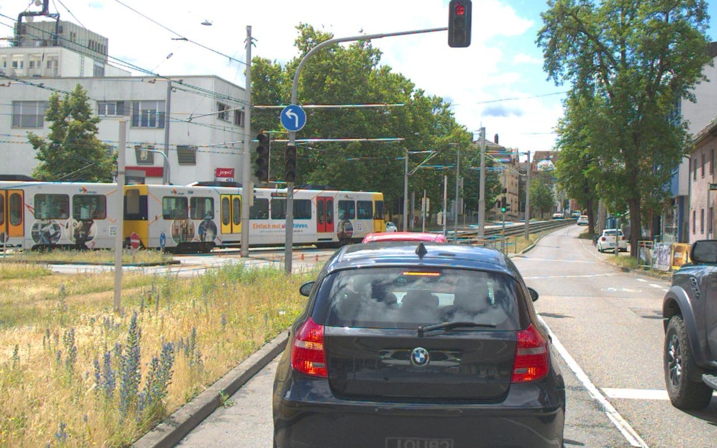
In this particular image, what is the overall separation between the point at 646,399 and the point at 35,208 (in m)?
36.5

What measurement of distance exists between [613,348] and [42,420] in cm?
774

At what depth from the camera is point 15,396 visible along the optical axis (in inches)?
247

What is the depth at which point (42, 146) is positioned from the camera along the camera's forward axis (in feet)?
202

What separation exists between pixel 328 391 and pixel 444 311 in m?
0.92

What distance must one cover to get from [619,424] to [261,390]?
3298 millimetres

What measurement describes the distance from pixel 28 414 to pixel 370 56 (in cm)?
7411

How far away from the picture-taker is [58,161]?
61.3m

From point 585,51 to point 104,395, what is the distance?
36464 millimetres

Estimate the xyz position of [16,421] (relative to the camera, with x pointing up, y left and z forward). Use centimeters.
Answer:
(-119, 215, 534)

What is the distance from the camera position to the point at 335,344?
448 centimetres

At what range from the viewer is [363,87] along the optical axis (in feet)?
253

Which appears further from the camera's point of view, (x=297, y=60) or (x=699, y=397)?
(x=297, y=60)

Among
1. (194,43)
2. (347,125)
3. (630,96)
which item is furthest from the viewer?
(347,125)

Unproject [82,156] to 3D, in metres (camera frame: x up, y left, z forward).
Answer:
(4.63, 19.76, 60.74)

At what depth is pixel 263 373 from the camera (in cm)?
898

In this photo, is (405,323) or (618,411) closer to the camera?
(405,323)

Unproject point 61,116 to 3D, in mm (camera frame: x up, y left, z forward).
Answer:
(7677, 22124, 63260)

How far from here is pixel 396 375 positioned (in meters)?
4.29

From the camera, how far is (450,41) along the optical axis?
18.6 metres

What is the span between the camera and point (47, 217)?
39.8 metres

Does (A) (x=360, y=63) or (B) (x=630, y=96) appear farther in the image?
(A) (x=360, y=63)

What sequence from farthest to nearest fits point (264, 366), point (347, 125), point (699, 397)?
1. point (347, 125)
2. point (264, 366)
3. point (699, 397)
